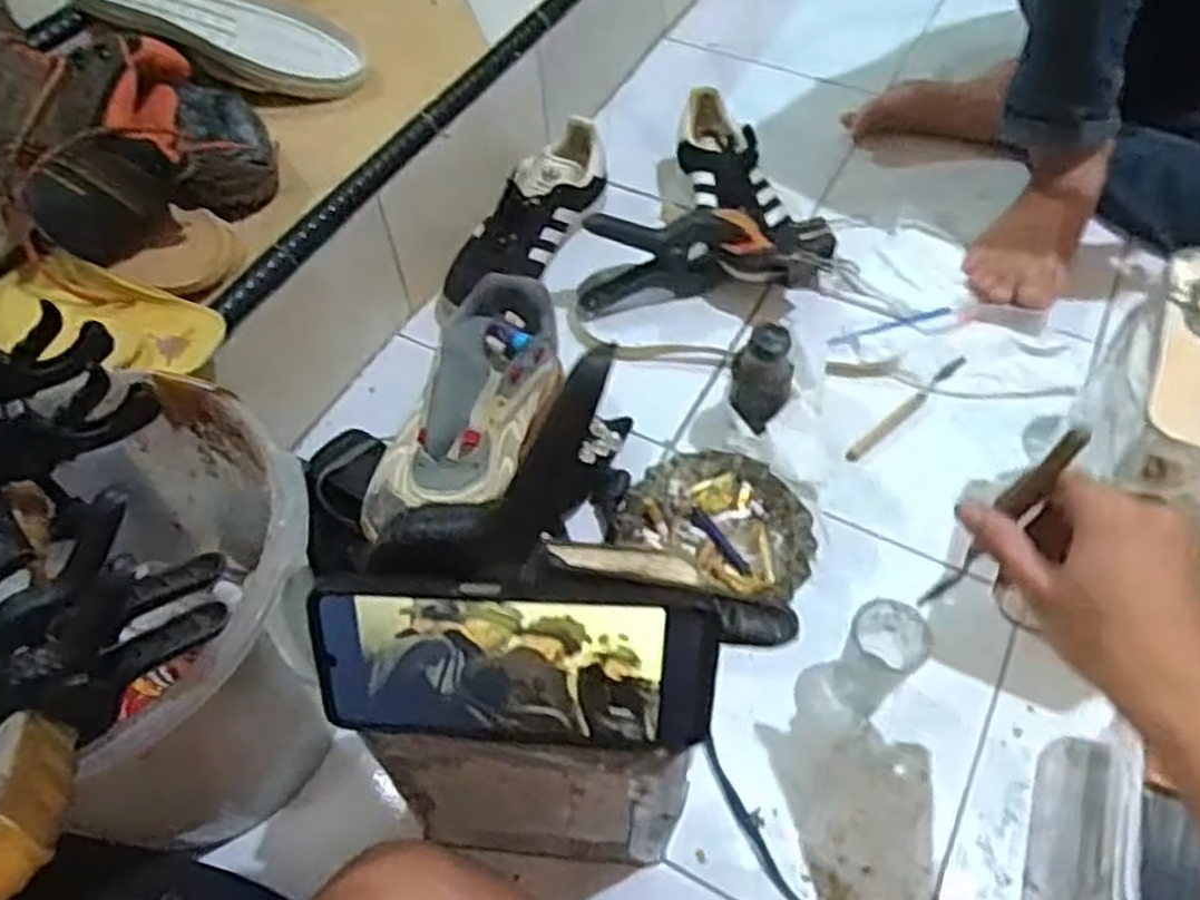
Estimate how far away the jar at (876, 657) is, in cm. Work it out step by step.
Edges: (835, 694), (919, 610)
Real size parallel to the image plane ≈ 8.1 cm
Apparent size = √((919 − 835)² + (694 − 610)²) = 119 px
Focal length ≈ 890 px
Depth = focal length × real size ÷ apparent size = 890 × 8.1 ÷ 119 = 60.6 cm
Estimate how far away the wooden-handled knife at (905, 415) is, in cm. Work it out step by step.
Edges: (848, 460), (966, 358)
Real size parallel to the image plane ≈ 13.8 cm
Apparent size = √((966 − 848)² + (460 − 358)²) = 156 px
Depth = focal length × real size ÷ apparent size = 890 × 13.8 ÷ 156 = 78.7 cm
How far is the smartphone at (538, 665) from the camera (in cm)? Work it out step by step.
Edges: (312, 650), (714, 681)
Real size parallel to the image plane ≈ 16.9 cm
Apparent size = √((714 − 312)² + (681 − 650)²) = 403 px
Depth = focal length × real size ÷ apparent size = 890 × 16.9 ÷ 403 = 37.3 cm
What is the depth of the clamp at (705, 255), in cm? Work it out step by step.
Edges: (587, 280), (826, 268)
Real size parallel to the image plane ≈ 22.8 cm
Apparent size = √((826 − 587)² + (280 − 268)²) = 239 px
Depth = focal length × real size ÷ apparent size = 890 × 22.8 ÷ 239 = 84.9 cm
